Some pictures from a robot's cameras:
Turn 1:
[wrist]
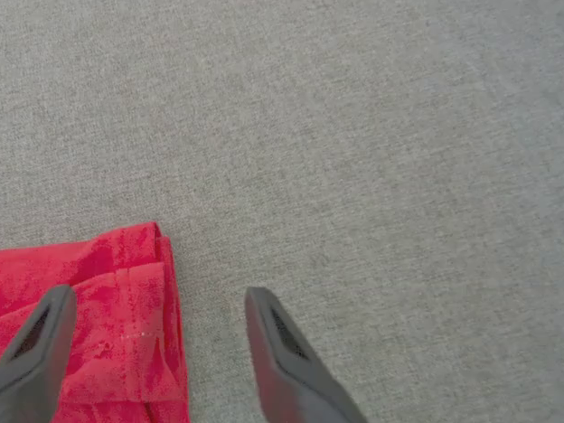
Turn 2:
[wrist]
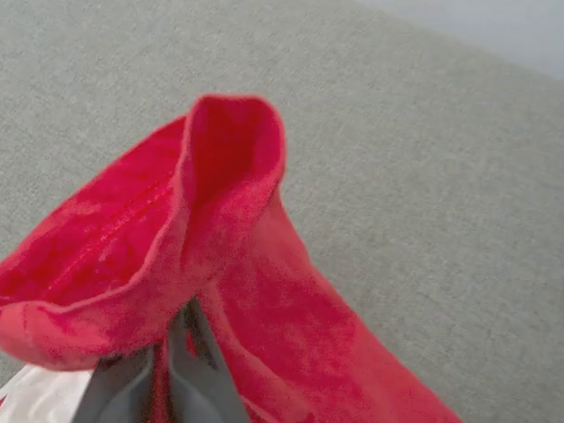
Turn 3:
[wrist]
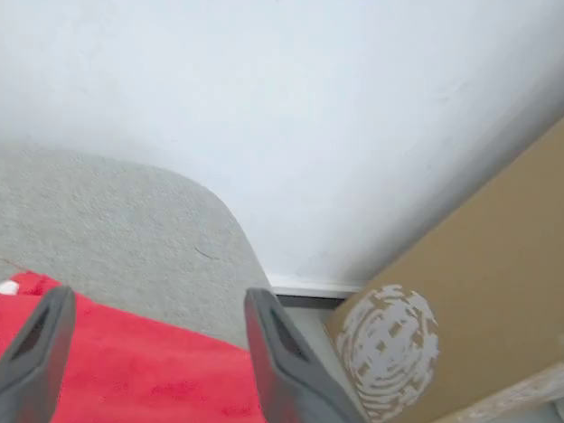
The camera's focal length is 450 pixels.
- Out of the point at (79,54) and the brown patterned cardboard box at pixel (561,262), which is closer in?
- the point at (79,54)
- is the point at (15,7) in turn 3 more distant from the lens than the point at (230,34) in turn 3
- no
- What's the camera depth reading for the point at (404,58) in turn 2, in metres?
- around 0.341 m
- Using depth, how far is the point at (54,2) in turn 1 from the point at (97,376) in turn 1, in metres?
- around 0.214 m
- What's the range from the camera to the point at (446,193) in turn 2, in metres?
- around 0.276 m
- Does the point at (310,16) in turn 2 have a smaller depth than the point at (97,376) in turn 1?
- no
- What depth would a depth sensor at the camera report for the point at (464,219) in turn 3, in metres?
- around 0.761 m
